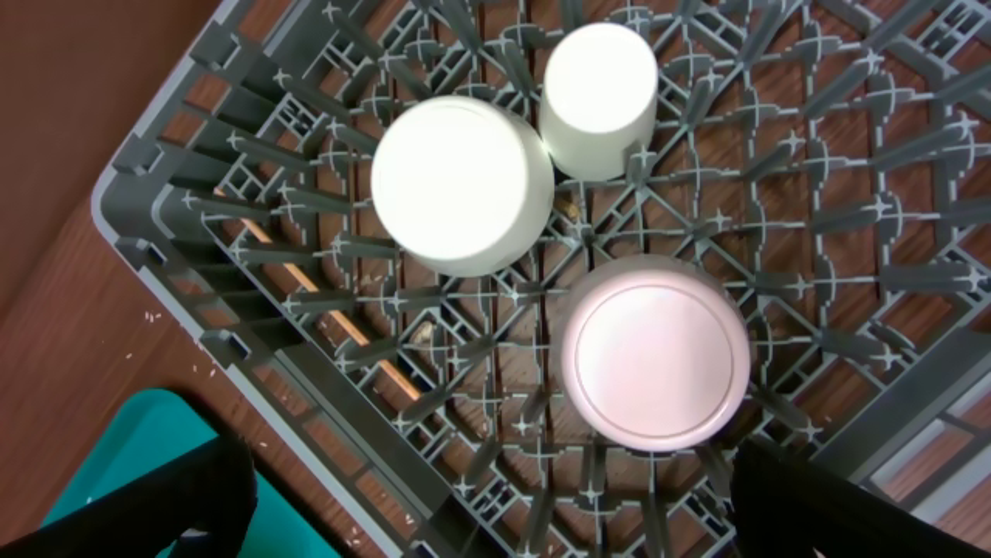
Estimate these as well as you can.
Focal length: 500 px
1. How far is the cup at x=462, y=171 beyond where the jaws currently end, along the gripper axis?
That'd be 8.8in.
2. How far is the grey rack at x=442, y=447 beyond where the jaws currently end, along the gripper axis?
That'd be 8.8in.
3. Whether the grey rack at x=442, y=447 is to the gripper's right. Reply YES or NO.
NO
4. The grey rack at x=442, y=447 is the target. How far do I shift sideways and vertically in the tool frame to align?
You'd move 1.5in left and 8.2in down.
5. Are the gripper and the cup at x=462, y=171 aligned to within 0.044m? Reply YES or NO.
YES
